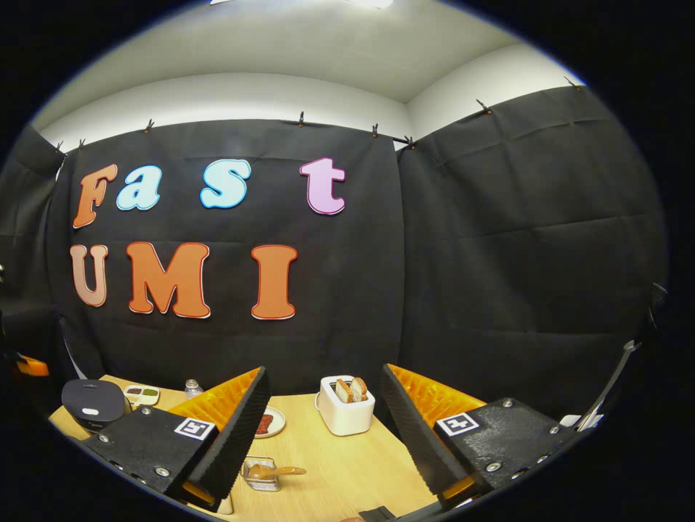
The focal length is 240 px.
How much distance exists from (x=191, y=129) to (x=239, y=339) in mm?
1013

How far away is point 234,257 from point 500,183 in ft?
3.191

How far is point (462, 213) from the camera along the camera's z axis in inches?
31.04

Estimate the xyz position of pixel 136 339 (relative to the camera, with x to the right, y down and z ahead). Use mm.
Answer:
(-809, 348, 573)

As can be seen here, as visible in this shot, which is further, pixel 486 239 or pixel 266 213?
pixel 266 213

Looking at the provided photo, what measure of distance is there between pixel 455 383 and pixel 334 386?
1.503 ft

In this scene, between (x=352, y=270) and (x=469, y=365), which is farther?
(x=352, y=270)

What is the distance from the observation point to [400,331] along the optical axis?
3.198ft

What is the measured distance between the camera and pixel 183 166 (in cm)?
66.9

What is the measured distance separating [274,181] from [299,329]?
2.095 feet

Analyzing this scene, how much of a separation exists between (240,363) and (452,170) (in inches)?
46.91

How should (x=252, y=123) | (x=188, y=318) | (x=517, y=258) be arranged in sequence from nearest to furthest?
(x=517, y=258)
(x=188, y=318)
(x=252, y=123)

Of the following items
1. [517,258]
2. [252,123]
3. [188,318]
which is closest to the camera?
[517,258]

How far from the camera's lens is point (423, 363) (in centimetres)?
84.4

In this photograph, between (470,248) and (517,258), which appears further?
(470,248)

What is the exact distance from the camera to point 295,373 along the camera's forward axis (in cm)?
80.5

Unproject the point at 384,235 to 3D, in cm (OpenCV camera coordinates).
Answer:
(15.8, -11.9, 97.1)

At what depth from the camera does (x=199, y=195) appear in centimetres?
69.6

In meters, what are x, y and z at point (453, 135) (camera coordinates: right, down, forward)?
(0.472, -0.607, 0.791)

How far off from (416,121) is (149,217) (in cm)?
206.1

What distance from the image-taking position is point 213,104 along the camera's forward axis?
79.4 cm

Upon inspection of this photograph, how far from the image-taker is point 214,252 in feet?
2.330

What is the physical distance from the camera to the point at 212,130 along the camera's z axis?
712 millimetres
